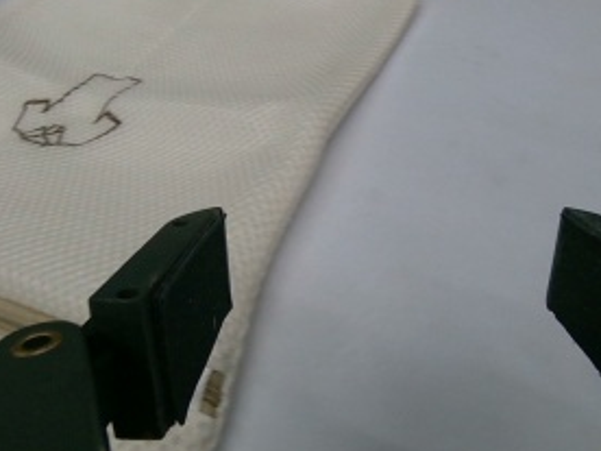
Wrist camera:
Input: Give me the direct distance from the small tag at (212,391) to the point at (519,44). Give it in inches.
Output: 10.3
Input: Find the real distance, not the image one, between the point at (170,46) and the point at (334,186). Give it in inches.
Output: 6.5
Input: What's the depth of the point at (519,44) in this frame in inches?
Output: 11.0
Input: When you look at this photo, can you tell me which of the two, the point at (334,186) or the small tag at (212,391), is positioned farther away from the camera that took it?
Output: point at (334,186)
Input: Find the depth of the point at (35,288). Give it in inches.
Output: 7.5
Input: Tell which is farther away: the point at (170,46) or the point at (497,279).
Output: point at (170,46)
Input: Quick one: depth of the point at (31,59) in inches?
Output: 12.1
